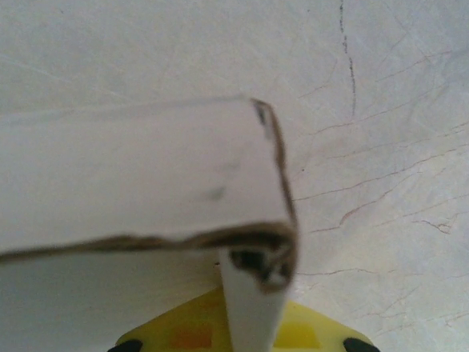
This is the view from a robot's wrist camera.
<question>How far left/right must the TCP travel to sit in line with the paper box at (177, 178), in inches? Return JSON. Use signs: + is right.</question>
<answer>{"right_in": -0.9}</answer>
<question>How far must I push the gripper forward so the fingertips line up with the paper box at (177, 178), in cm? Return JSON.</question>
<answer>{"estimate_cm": 3.0}</answer>
